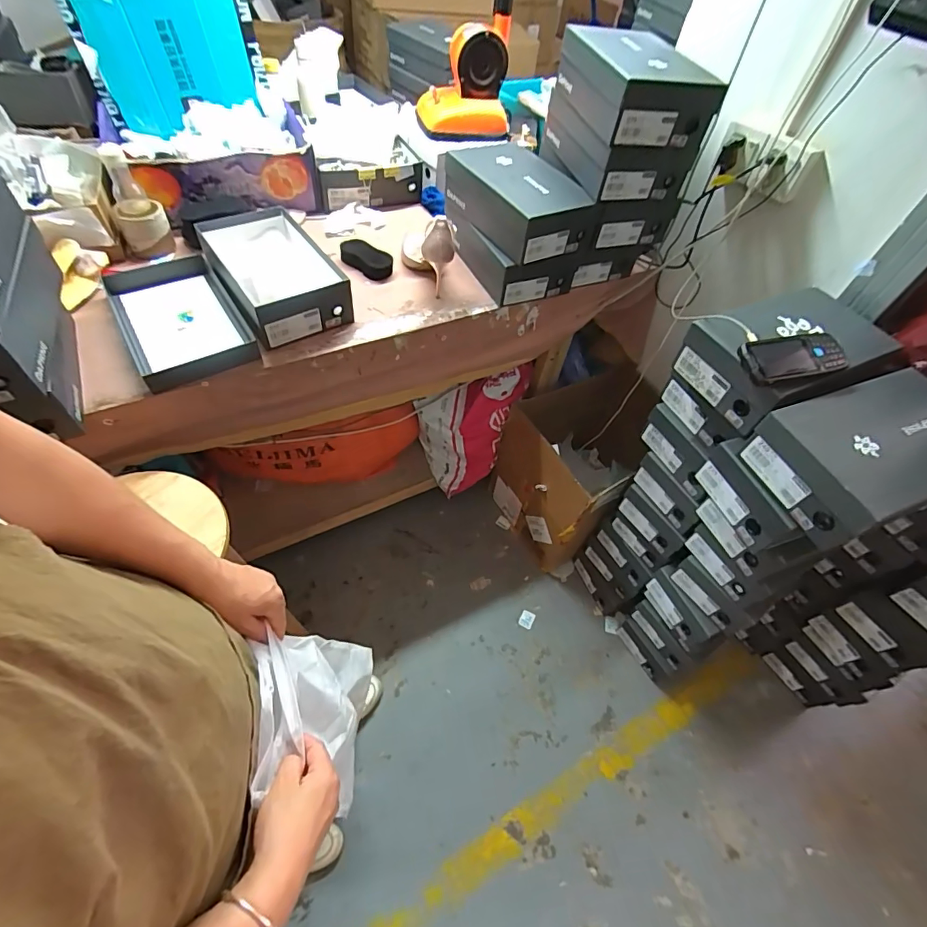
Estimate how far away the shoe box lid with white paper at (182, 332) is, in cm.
85.4
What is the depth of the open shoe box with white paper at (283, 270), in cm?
91.2
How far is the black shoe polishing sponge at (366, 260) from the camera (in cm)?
103.1
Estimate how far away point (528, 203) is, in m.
0.920
